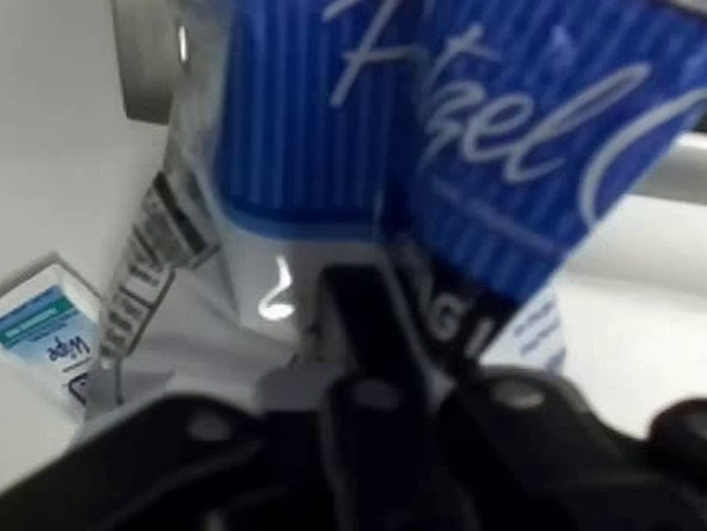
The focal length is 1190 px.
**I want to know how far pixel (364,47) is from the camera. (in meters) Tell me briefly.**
Along the camera's viewing axis, pixel (364,47) is 0.140 meters out.

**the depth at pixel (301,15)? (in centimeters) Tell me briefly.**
The camera is separated from pixel (301,15) by 13.9 centimeters.

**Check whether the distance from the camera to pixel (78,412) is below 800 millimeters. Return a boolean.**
true

